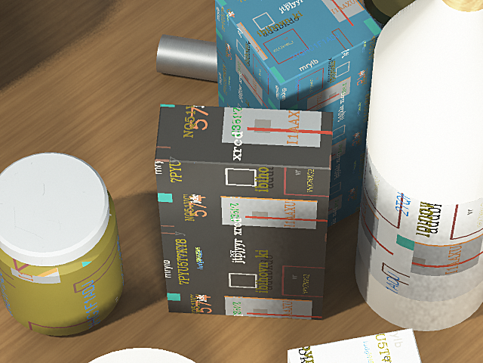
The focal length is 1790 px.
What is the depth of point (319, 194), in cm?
101.6
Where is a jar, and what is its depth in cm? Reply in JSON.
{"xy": [58, 244], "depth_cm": 105.8}
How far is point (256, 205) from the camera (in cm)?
103.0
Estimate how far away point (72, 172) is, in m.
1.085
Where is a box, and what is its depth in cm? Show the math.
Position in the image: (244, 209)
Opposite edges: (159, 208), (327, 216)
Size in the image = sqrt((327 - 159)**2 + (216 - 208)**2) = 168 px
Actual size ~ 9.8 cm
Depth = focal length * actual size / size in the image = 1790 * 9.8 / 168 = 104.4 cm
